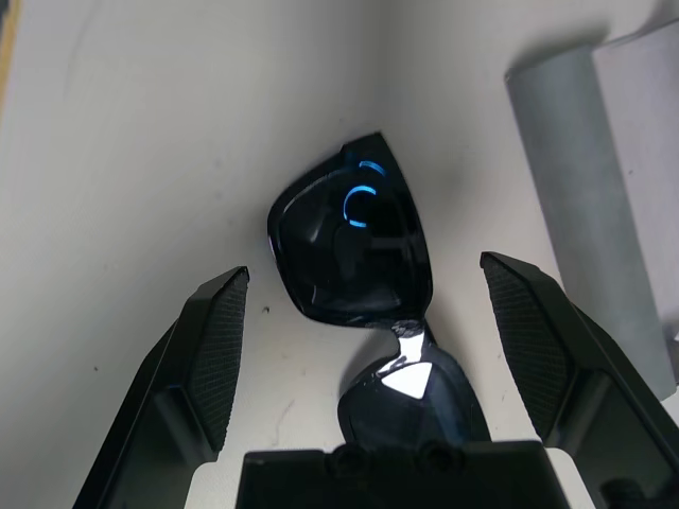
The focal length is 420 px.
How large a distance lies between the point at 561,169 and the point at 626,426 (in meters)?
0.140

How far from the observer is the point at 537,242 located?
0.639 ft

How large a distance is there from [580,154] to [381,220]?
3.78 inches

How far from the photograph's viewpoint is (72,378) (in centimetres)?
14.9

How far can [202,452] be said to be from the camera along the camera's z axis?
8.8cm

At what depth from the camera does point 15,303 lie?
0.468 ft

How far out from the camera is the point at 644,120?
0.203 m

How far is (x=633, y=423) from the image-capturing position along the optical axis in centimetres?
7.1

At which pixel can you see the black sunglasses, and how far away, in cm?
[357,238], 16.2 cm

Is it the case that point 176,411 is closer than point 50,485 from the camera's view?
Yes

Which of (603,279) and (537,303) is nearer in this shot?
(537,303)

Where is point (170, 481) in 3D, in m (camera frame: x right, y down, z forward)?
(-0.031, 0.043, 0.078)

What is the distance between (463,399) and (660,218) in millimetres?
141

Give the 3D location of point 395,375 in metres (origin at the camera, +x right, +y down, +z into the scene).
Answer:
(0.025, 0.050, 0.172)

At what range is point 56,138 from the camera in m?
0.142

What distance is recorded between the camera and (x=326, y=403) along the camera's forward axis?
6.85 inches

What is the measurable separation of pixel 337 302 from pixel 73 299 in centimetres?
9.6

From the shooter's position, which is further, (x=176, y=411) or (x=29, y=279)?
(x=29, y=279)
